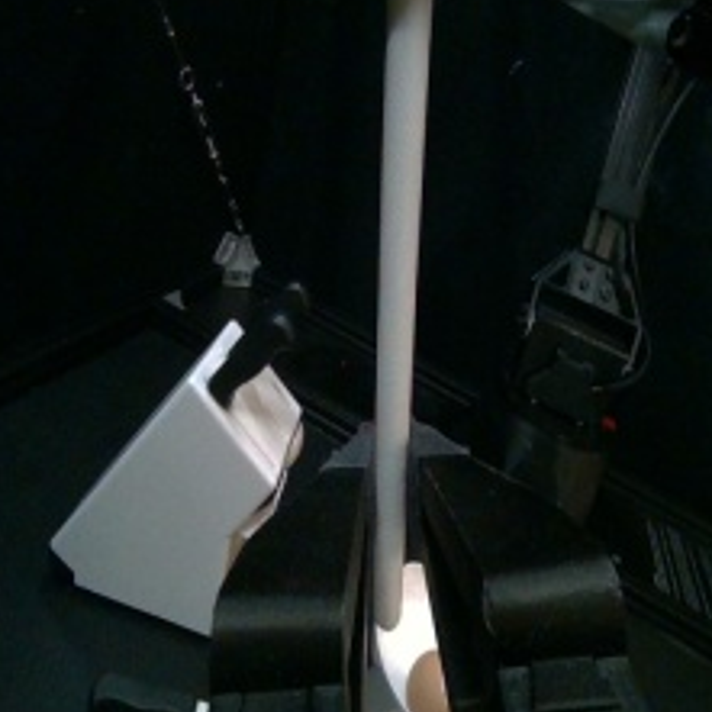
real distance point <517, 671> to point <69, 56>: 0.499 metres
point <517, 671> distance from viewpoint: 0.069 metres
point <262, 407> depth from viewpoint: 0.335 metres
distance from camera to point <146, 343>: 0.564 metres
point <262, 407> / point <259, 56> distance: 0.464 metres
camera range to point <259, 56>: 0.666 metres
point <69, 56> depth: 0.431 metres
